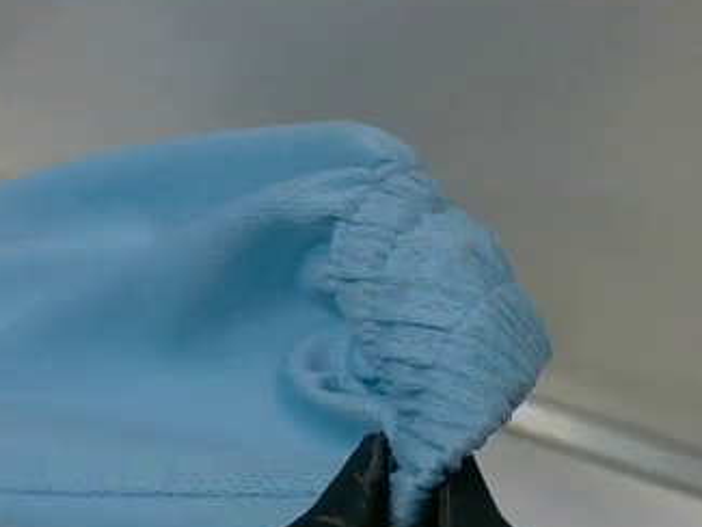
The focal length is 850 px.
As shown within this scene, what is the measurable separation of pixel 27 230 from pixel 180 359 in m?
0.051

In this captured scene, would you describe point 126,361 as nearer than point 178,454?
No

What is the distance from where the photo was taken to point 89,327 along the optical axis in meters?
0.193

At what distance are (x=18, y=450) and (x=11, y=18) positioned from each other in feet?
0.999

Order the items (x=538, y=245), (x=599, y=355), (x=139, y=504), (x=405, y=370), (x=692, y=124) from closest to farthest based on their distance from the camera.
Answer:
(x=405, y=370) → (x=139, y=504) → (x=692, y=124) → (x=538, y=245) → (x=599, y=355)

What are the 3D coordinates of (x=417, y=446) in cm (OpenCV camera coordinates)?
(1.0, 2.7, 12.3)

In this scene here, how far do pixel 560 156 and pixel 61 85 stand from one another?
27.2cm

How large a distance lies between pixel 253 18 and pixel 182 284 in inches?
7.69

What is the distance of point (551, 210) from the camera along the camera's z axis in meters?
0.362

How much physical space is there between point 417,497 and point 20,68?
420 millimetres

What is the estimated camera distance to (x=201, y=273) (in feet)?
0.574

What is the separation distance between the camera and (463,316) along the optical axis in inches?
5.06

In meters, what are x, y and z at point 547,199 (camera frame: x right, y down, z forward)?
(0.084, -0.027, 0.357)

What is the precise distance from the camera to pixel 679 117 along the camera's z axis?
0.283 metres

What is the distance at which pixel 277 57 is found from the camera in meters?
0.361

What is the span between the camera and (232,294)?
176mm

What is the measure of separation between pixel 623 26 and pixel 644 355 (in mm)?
215

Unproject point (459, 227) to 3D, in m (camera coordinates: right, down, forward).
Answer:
(0.018, -0.006, 0.141)

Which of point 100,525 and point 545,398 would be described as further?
point 545,398

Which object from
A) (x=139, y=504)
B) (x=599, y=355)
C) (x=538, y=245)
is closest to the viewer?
(x=139, y=504)

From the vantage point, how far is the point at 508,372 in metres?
0.125

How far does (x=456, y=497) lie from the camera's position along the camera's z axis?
0.108m

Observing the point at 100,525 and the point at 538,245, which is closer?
the point at 100,525
